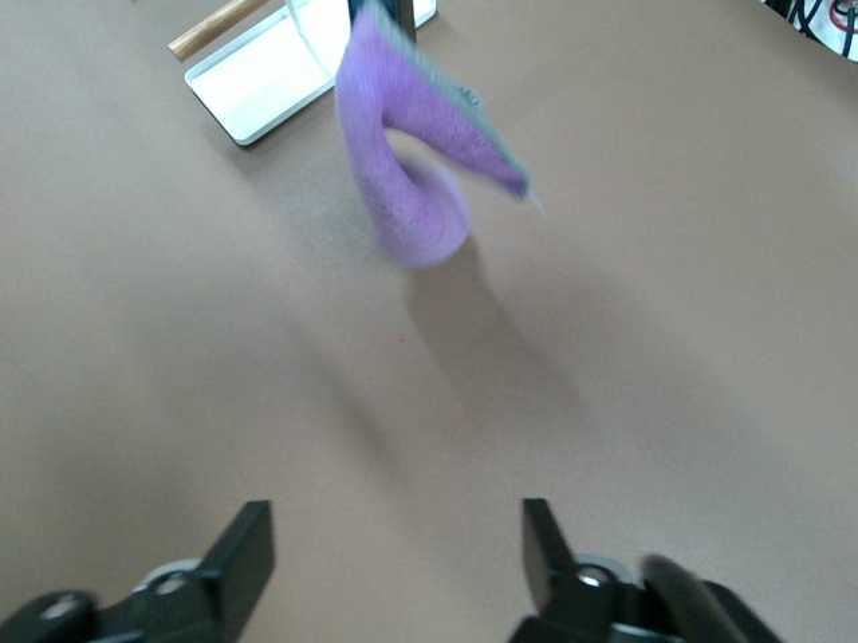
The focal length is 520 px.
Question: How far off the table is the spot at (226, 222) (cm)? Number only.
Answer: 0.0

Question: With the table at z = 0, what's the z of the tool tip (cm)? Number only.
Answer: 23.1

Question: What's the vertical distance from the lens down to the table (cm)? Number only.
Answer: 40.4

